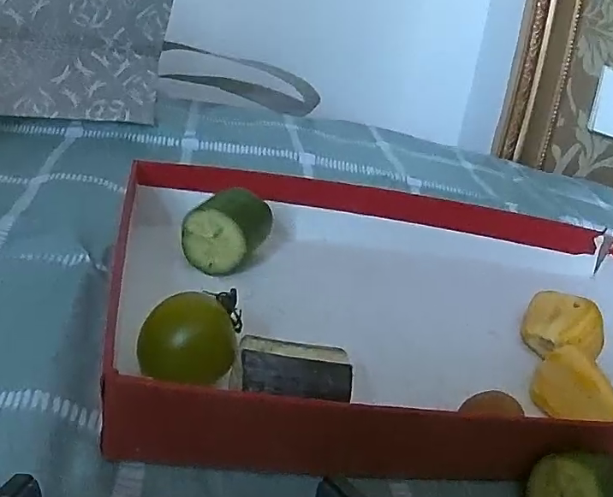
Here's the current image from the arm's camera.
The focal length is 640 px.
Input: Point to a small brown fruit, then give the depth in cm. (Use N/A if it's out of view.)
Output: <490, 404>, 22.0 centimetres
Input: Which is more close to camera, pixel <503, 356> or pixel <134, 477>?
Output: pixel <134, 477>
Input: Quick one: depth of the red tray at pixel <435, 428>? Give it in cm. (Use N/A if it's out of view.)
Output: roughly 19.6 centimetres
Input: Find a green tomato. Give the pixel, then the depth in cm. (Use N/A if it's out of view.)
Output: <187, 338>, 20.3 centimetres
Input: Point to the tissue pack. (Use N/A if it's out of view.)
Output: N/A
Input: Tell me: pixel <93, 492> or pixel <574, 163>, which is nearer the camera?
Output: pixel <93, 492>
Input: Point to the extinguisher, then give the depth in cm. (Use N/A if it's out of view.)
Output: N/A
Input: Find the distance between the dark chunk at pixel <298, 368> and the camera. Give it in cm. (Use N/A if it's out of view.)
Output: roughly 19.2 centimetres
